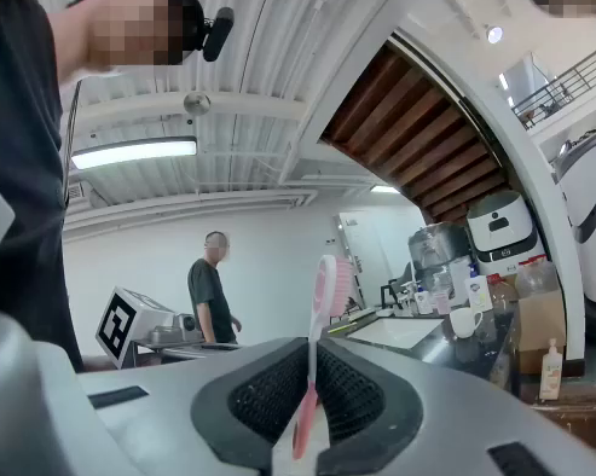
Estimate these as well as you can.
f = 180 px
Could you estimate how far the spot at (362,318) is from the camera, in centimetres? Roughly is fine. 109 centimetres
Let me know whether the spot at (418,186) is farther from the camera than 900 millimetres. Yes
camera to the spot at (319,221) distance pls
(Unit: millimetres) 3378 millimetres
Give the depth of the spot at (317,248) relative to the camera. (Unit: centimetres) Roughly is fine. 319 centimetres
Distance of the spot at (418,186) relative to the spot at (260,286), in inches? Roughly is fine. 107 inches
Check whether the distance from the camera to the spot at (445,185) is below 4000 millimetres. Yes
